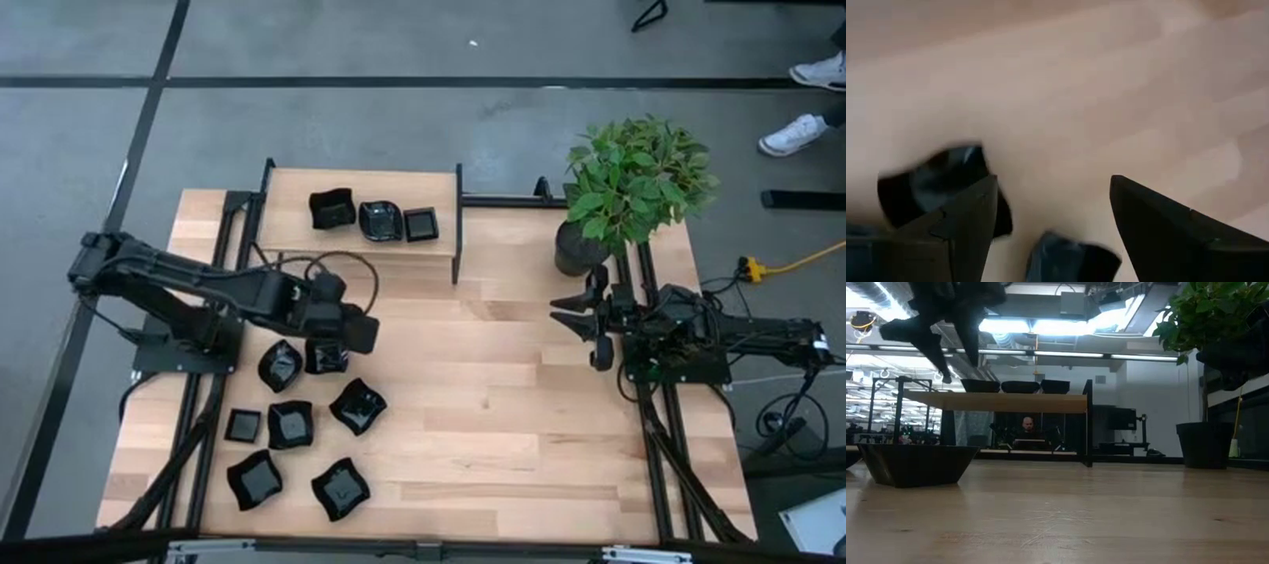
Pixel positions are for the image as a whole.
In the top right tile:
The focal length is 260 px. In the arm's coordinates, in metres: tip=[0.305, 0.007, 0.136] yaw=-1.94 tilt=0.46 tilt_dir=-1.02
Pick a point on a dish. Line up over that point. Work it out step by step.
Dish: pixel (928, 184)
Where the gripper would land: (988, 163)
Error right in the image ≈ -0.054 m
Error up in the image ≈ -0.016 m
Image right, in the arm's axes = (cos(yaw), sin(yaw)) = (cos(-1.94), sin(-1.94)) = (-0.361, -0.933)
Image up, in the arm's axes = (-sin(yaw), cos(yaw)) = (0.933, -0.361)
Move = error right * image right + error up * image up = -0.054 * (-0.361, -0.933) + (-0.016) * (0.933, -0.361) = (0.005, 0.056) m
Goal = tip + move = (0.305, 0.007) + (0.005, 0.056) = (0.310, 0.063) m
Distance to move = sqrt(0.005^2 + 0.056^2) = 0.056 m
Already lined up (within 0.02 m)? 0.056 >= 0.02, so no
